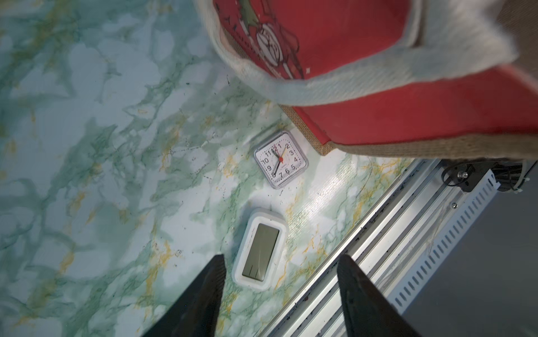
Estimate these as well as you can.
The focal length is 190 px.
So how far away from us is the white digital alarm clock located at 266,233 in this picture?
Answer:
Estimated at 24.0 centimetres.
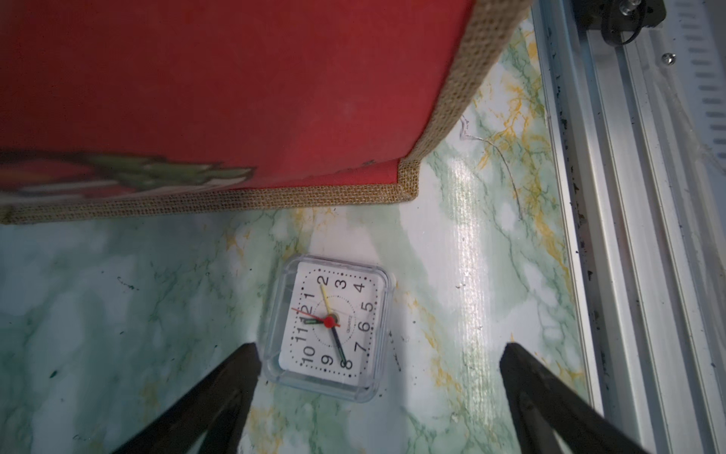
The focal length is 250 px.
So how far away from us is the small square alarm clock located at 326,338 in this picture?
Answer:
Estimated at 12.9 centimetres.
